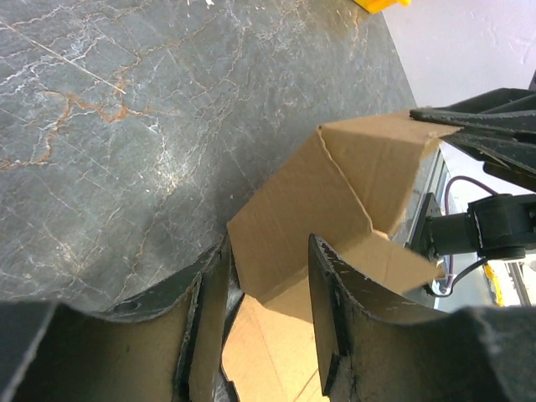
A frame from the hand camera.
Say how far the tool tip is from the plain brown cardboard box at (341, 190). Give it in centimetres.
4.1 cm
